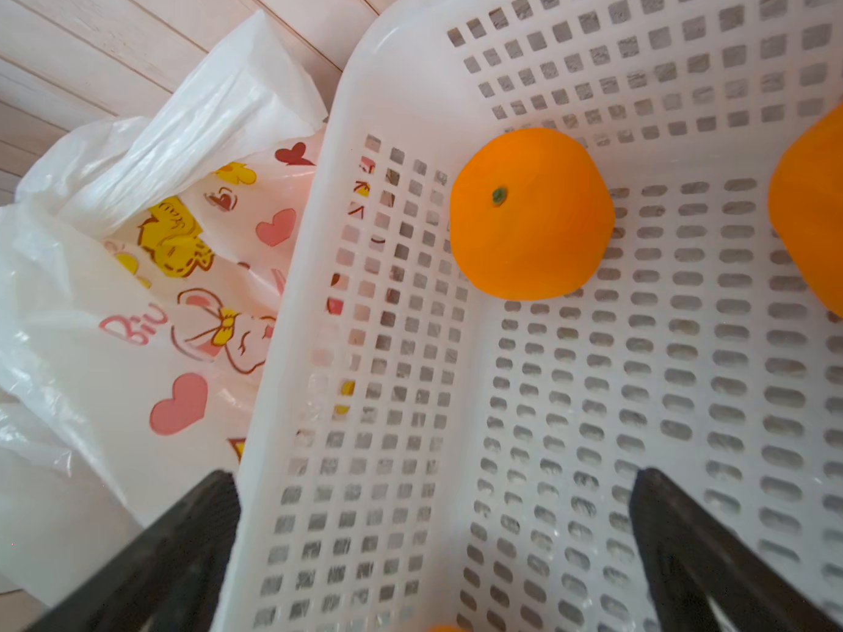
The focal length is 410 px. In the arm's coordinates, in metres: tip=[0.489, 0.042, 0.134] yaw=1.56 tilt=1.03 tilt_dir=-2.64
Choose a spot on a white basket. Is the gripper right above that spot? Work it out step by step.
White basket: at (319, 255)
Where the gripper would land: (603, 470)
Gap right in the image ≈ -0.077 m
Gap up in the image ≈ 0.080 m
Image right, in the arm's axes = (cos(yaw), sin(yaw)) = (cos(1.56), sin(1.56)) = (0.011, 1.000)
Image up, in the arm's axes = (-sin(yaw), cos(yaw)) = (-1.000, 0.011)
Move = gap right × image right + gap up × image up = -0.077 × (0.011, 1.000) + 0.080 × (-1.000, 0.011) = (-0.081, -0.076) m
New position = tip + move = (0.489, 0.042) + (-0.081, -0.076) = (0.408, -0.034) m
Distance to move = √((-0.081)² + (-0.076)²) = 0.111 m
Lined up (within 0.02 m)? 0.111 ≥ 0.02, so no
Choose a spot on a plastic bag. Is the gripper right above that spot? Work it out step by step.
Plastic bag: at (65, 294)
Where the gripper would land: (603, 470)
Gap right in the image ≈ -0.170 m
Gap up in the image ≈ 0.065 m
Image right, in the arm's axes = (cos(yaw), sin(yaw)) = (cos(1.56), sin(1.56)) = (0.011, 1.000)
Image up, in the arm's axes = (-sin(yaw), cos(yaw)) = (-1.000, 0.011)
Move = gap right × image right + gap up × image up = -0.170 × (0.011, 1.000) + 0.065 × (-1.000, 0.011) = (-0.067, -0.169) m
New position = tip + move = (0.489, 0.042) + (-0.067, -0.169) = (0.422, -0.127) m
Distance to move = √((-0.067)² + (-0.169)²) = 0.182 m
Lined up (within 0.02 m)? 0.182 ≥ 0.02, so no
